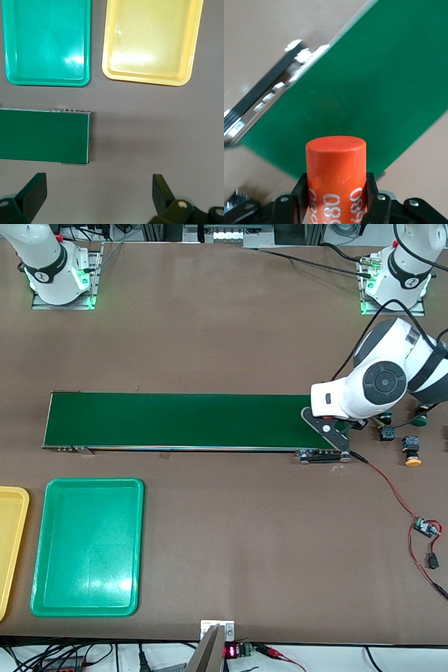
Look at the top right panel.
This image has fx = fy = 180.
What's the depth to the spot at pixel (253, 166)?
=> Seen from the camera, the spot at pixel (253, 166) lies at a depth of 27.4 cm.
Need to know how much deeper the spot at pixel (434, 24) is than the orange cylinder at (336, 179).
=> Taking the orange cylinder at (336, 179) as the reference, the spot at pixel (434, 24) is farther away by 5.6 cm.
Relative to the camera, is the spot at pixel (423, 159) nearer than the spot at pixel (242, 42)? Reply YES or NO.
=> NO
What's the straight distance from the orange cylinder at (336, 179) over to the spot at pixel (327, 61)?
=> The real-world distance between the orange cylinder at (336, 179) and the spot at pixel (327, 61) is approximately 10.8 cm.
Let me know the depth of the spot at pixel (412, 57).
=> Along the camera's viewing axis, the spot at pixel (412, 57) is 18.1 cm out.
